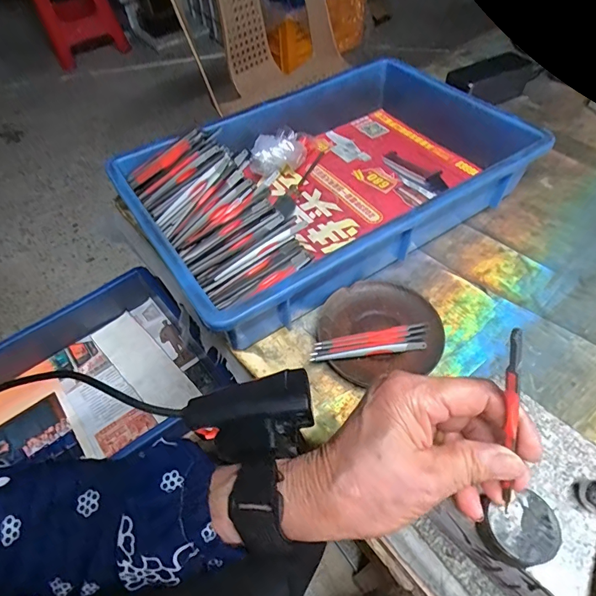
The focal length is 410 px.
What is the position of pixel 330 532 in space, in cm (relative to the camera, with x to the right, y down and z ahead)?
(1.5, 10.9, 18.9)

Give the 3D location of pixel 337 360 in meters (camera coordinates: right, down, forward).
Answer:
(0.035, 0.056, 0.361)

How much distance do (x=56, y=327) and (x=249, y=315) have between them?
0.446 m

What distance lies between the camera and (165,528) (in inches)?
7.93

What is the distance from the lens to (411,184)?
0.519 m

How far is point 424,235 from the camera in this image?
0.448m

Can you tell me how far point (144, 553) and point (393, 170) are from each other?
49.2cm

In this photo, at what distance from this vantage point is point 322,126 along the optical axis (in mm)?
596

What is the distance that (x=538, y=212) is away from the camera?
0.485 meters

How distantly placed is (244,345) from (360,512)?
221 mm

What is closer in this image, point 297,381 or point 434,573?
point 297,381

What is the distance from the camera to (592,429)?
1.076 ft

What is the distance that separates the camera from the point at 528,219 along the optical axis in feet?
1.571

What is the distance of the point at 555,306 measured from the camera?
39.9cm

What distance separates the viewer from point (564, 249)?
44.5 cm

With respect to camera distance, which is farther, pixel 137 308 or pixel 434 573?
pixel 137 308

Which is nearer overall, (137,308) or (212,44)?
(137,308)

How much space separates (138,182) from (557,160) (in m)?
0.530

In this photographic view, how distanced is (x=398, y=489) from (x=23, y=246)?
4.325ft

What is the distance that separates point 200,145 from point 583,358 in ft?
1.382

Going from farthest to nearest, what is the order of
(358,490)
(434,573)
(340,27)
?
(340,27) > (434,573) > (358,490)

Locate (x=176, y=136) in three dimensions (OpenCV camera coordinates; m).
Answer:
(-0.140, -0.188, 0.470)

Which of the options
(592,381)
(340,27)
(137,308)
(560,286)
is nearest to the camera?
(592,381)
